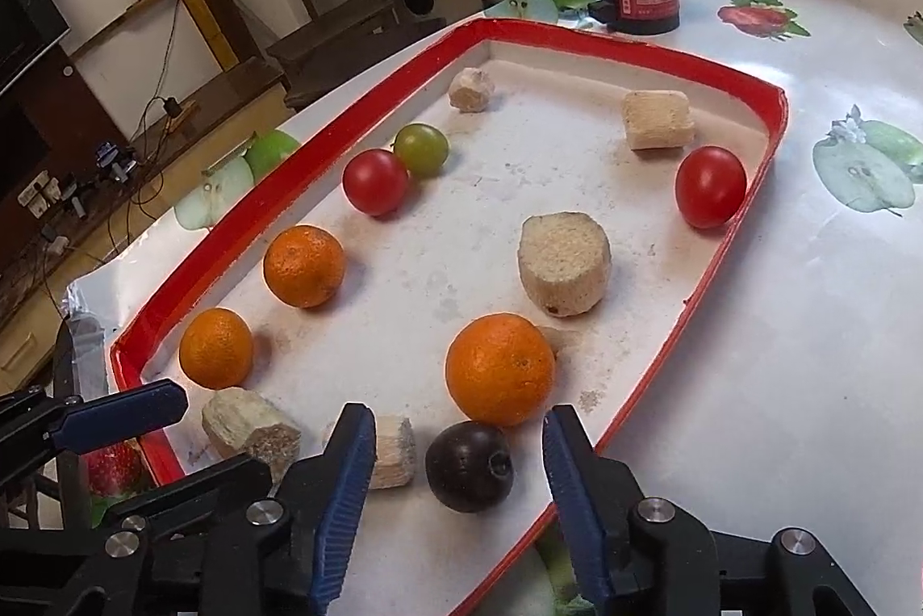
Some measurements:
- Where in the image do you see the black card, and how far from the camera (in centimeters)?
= black card not found
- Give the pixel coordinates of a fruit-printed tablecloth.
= (846, 298)
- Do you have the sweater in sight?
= no
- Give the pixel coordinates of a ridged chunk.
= (251, 427)
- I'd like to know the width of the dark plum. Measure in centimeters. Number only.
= 2.6
